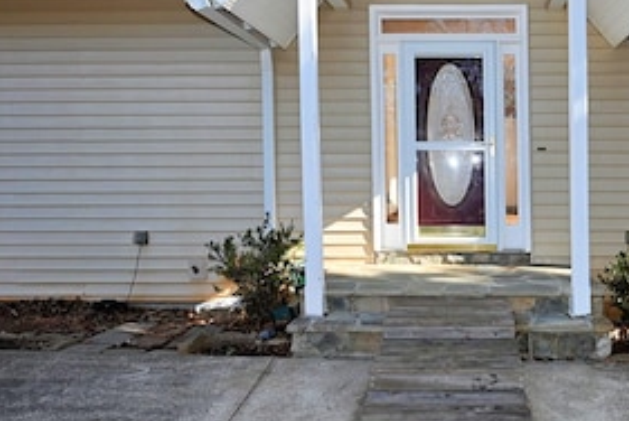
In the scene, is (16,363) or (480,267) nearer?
(16,363)

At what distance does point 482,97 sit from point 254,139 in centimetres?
200

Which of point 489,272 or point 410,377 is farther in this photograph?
point 489,272

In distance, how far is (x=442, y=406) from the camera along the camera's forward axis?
3.80m

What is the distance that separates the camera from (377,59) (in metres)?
6.45

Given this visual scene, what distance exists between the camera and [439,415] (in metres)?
3.69

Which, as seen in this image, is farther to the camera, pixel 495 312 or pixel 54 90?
pixel 54 90

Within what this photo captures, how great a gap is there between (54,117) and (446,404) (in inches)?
181

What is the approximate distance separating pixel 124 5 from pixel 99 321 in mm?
2641

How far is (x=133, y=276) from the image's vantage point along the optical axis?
7000mm

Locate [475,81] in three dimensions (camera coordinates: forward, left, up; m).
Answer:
(6.38, -1.39, 1.10)

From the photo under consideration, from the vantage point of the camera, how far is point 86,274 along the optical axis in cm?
705

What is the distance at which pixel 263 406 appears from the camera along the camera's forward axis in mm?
4220

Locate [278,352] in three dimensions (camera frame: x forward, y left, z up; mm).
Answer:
(5225, 213, -938)

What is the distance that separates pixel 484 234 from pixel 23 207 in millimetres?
3993

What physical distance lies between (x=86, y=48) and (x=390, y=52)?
2.60 metres

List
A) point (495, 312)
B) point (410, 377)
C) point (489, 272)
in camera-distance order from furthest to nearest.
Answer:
point (489, 272) > point (495, 312) > point (410, 377)

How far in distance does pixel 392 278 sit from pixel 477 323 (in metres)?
1.00

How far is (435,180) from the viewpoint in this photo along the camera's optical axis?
6.47m

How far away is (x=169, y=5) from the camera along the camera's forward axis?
21.9ft

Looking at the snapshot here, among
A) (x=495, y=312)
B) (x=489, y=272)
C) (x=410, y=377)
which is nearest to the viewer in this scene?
(x=410, y=377)

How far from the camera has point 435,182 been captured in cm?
647

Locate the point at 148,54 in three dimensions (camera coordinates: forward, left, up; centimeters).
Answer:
(677, 139, 134)
